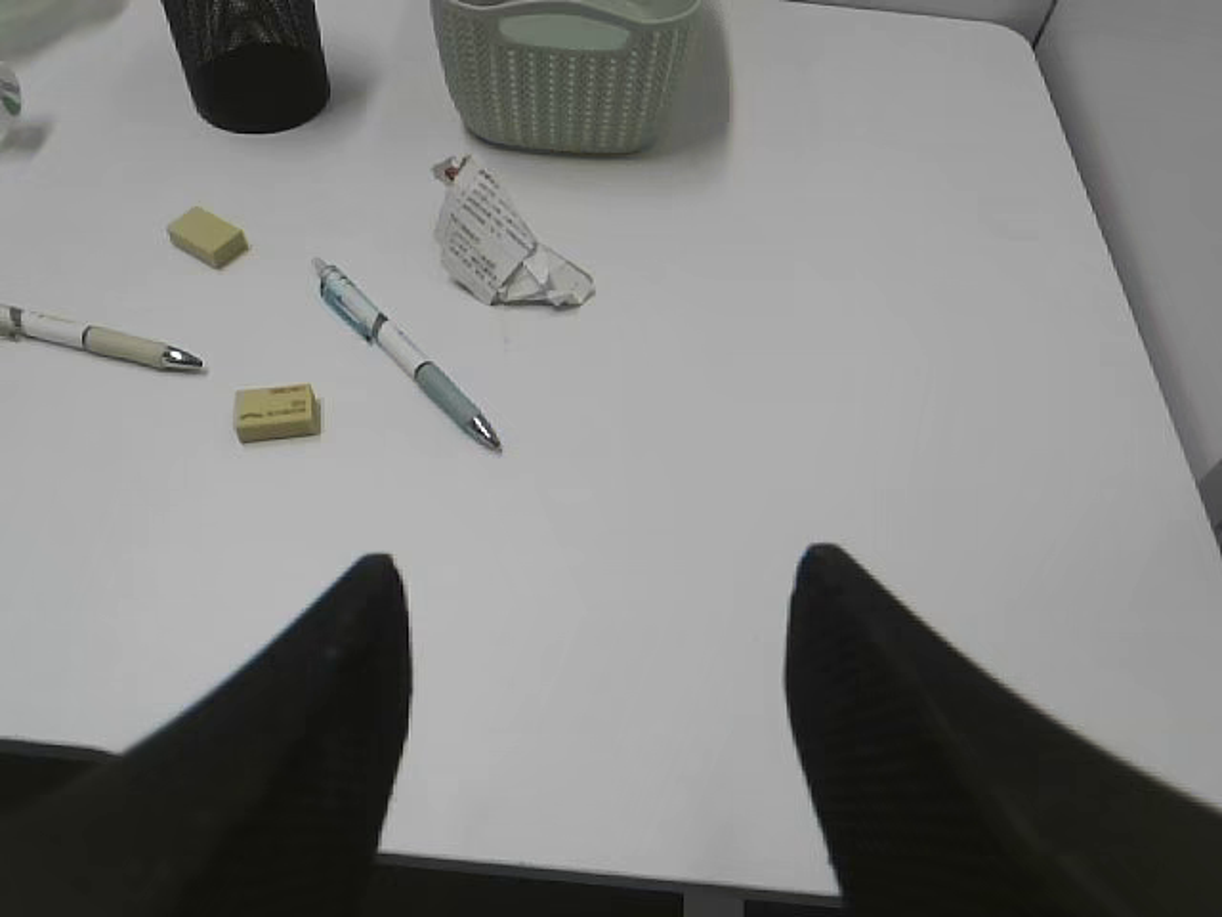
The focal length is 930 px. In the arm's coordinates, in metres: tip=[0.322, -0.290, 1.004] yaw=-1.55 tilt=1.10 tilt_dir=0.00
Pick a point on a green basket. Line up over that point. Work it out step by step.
Green basket: pixel (564, 73)
Where the gripper would land: below the image
Gap right in the image ≈ -0.006 m
Gap up in the image ≈ 0.388 m
Image right, in the arm's axes = (cos(yaw), sin(yaw)) = (cos(-1.55), sin(-1.55)) = (0.021, -1.000)
Image up, in the arm's axes = (-sin(yaw), cos(yaw)) = (1.000, 0.021)
Move = gap right × image right + gap up × image up = -0.006 × (0.021, -1.000) + 0.388 × (1.000, 0.021) = (0.388, 0.014) m
New position = tip + move = (0.322, -0.290) + (0.388, 0.014) = (0.710, -0.276) m
Length of the move = √(0.388² + 0.014²) = 0.388 m
Lined up before the move (within 0.02 m)? 0.388 ≥ 0.02, so no
